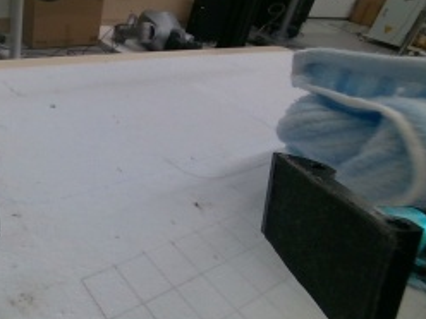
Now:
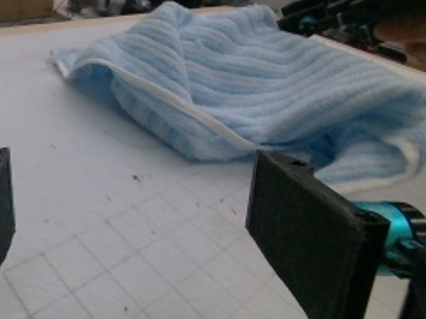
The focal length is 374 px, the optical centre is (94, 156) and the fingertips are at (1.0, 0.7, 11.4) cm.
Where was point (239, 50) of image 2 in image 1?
[291, 90]
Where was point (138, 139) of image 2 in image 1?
[198, 170]
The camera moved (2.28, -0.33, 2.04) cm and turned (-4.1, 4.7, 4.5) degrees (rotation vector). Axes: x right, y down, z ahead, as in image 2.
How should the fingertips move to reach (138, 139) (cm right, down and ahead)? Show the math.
Same point in image 1: (198, 170)
Lens distortion: small
Corrected for the turn = (198, 170) rotated by (4.1, -4.7, -4.5) degrees = (165, 136)
Parallax in x = 165 − 138 = 27 px
Pixels from centre = 165 − 94 = 71 px
Depth = (focal length × move right − pixels from centre × move ahead) ÷ parallax = (374 × 2.28 − 71 × 2.04) ÷ 27 = (852.72 − 144.84) ÷ 27 = 707.88 ÷ 27 = 26.2 cm
Right of the camera = (x − centre x) × depth ÷ focal length = (138 − 94) × 26.2 ÷ 374 = 3.1 cm
Down from the camera = (y − centre y) × depth ÷ focal length = (139 − 156) × 26.2 ÷ 374 = -1.2 cm
From the fingertips = (right, down, depth) − fingertips = (3.1, -1.2, 26.2) − (1.0, 0.7, 11.4) = (2.1, -1.9, 14.8) cm
Between the fingers? no
